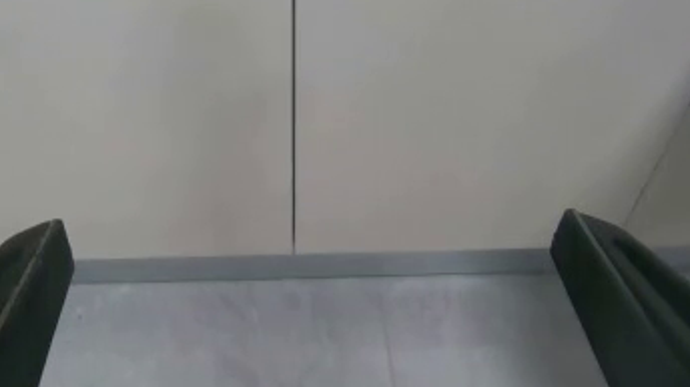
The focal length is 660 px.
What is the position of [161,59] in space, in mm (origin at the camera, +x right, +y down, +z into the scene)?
(-185, -135, 662)

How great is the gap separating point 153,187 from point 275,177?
149mm

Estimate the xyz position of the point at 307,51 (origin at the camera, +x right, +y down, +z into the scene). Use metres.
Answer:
(-0.038, -0.141, 0.674)

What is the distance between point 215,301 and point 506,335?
1.423 ft

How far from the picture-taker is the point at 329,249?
0.893 m

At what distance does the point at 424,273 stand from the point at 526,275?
159 mm

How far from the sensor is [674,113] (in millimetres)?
784

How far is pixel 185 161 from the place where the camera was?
75.7cm

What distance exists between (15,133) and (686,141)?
76.7 cm

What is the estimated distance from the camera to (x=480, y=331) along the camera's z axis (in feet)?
3.168

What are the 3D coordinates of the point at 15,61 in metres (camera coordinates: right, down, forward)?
(-0.331, -0.134, 0.642)

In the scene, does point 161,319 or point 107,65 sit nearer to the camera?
point 107,65

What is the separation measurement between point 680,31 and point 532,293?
446mm

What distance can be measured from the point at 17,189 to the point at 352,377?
1.658 ft

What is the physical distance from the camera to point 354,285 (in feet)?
3.355

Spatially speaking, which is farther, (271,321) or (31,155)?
(271,321)

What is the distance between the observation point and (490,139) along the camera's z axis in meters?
0.781

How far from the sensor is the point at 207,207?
2.669 feet

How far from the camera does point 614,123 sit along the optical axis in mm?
784

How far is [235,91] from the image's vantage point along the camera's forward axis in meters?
0.699

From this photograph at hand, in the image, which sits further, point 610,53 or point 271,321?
point 271,321
